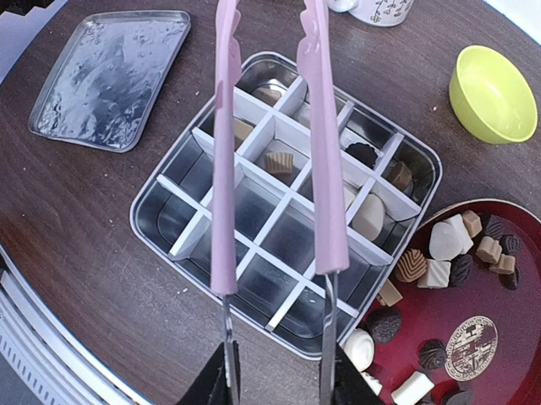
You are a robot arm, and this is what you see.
Question: After flipping this image so left swaps with right, is the red plate @ 433,312 on the right or left?
Answer: Left

Question: The red plate @ 433,312 sits toward which compass direction, west or east, if this photo was taken with the camera level and looking south?
Answer: West

